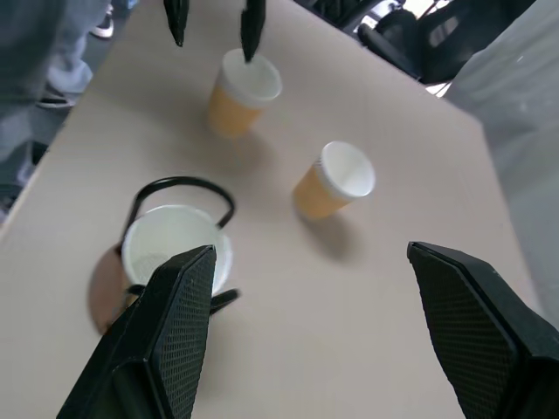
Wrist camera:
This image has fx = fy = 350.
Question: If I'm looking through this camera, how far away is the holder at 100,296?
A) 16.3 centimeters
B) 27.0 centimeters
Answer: B

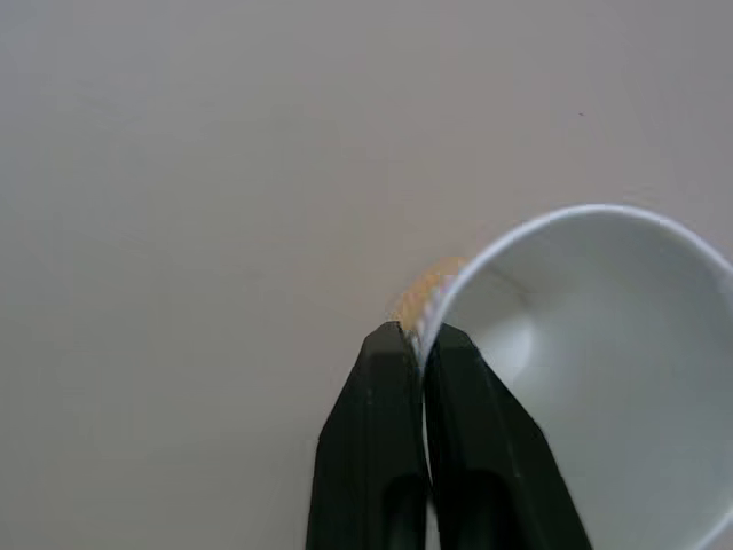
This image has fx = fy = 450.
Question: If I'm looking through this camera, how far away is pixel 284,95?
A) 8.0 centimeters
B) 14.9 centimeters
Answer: B

